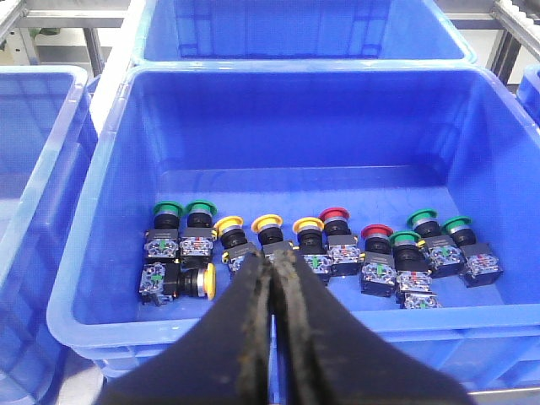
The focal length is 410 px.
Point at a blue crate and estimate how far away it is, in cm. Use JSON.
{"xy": [180, 29], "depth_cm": 76.3}
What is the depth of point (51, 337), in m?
0.37
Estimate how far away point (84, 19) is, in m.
1.01
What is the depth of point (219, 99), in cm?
49.9
